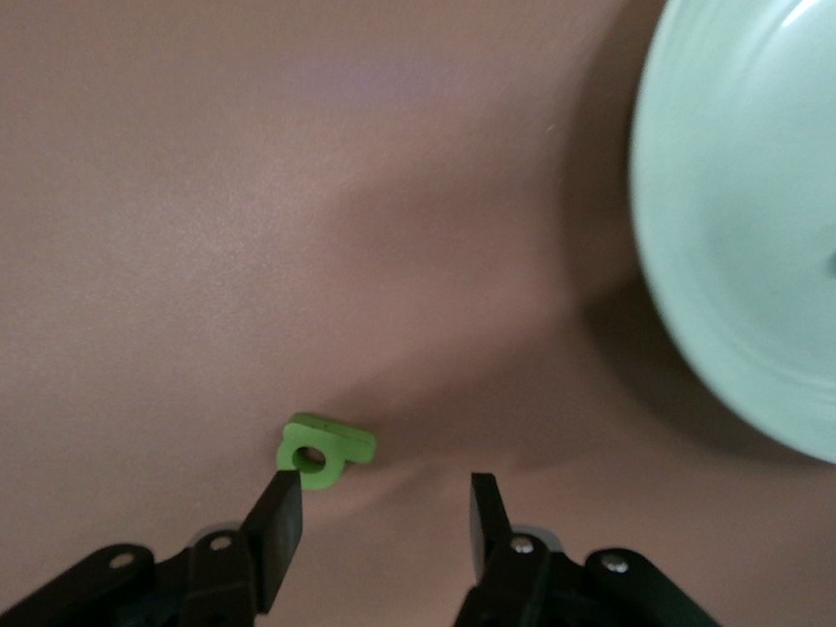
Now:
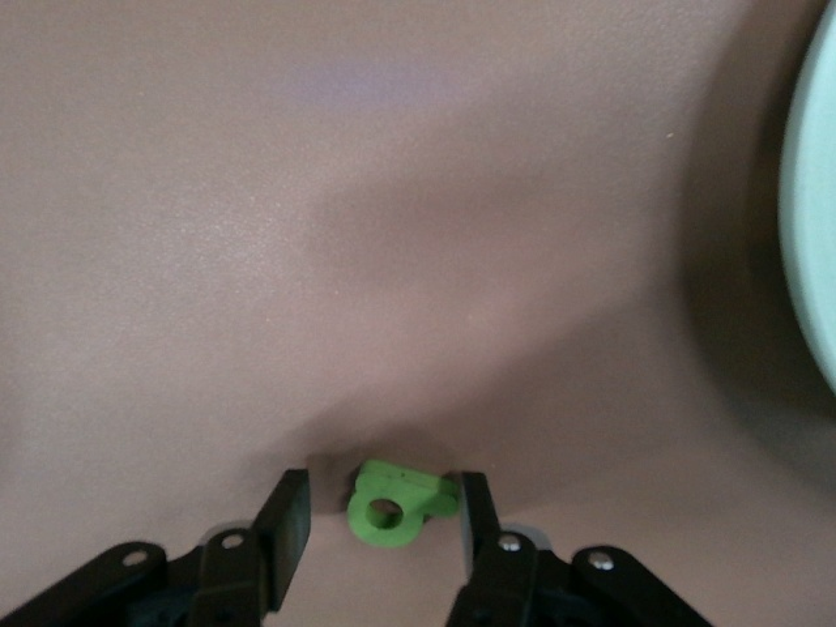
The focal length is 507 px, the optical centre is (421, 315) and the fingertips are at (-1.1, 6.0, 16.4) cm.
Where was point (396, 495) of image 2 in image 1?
[319, 443]
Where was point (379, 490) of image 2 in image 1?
[304, 439]
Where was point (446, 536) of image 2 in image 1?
[366, 481]
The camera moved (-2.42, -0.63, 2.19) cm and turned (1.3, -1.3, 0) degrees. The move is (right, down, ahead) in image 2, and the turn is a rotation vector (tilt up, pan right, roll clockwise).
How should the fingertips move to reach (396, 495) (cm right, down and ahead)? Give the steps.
Match in image 1: (319, 443)
Lens distortion: small
Corrected for the turn = (319, 443) rotated by (-1.3, 1.3, 0) degrees = (330, 455)
Shift in x = 330 − 396 = -66 px
Pixels from centre = 330 − 421 = -91 px
Depth = (focal length × move right − pixels from centre × move ahead) ÷ shift = (507 × (-2.42) − (-91) × 2.19) ÷ (-66) = (-1226.94 − (-199.29)) ÷ (-66) = -1027.65 ÷ (-66) = 15.6 cm
Right of the camera = (x − centre x) × depth ÷ focal length = (396 − 421) × 15.6 ÷ 507 = -0.8 cm
Down from the camera = (y − centre y) × depth ÷ focal length = (495 − 315) × 15.6 ÷ 507 = 5.5 cm
From the fingertips = (right, down, depth) − fingertips = (-0.8, 5.5, 15.6) − (-1.1, 6.0, 16.4) = (0.3, -0.5, -0.8) cm
Between the fingers? yes
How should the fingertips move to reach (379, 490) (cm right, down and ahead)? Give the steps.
Match in image 1: (304, 439)
Lens distortion: small
Corrected for the turn = (304, 439) rotated by (-1.3, 1.3, 0) degrees = (315, 451)
Shift in x = 315 − 379 = -64 px
Pixels from centre = 315 − 421 = -106 px
Depth = (focal length × move right − pixels from centre × move ahead) ÷ shift = (507 × (-2.42) − (-106) × 2.19) ÷ (-64) = (-1226.94 − (-232.14)) ÷ (-64) = -994.8 ÷ (-64) = 15.5 cm
Right of the camera = (x − centre x) × depth ÷ focal length = (379 − 421) × 15.5 ÷ 507 = -1.3 cm
Down from the camera = (y − centre y) × depth ÷ focal length = (490 − 315) × 15.5 ÷ 507 = 5.4 cm
From the fingertips = (right, down, depth) − fingertips = (-1.3, 5.4, 15.5) − (-1.1, 6.0, 16.4) = (-0.2, -0.6, -0.9) cm
Between the fingers? yes
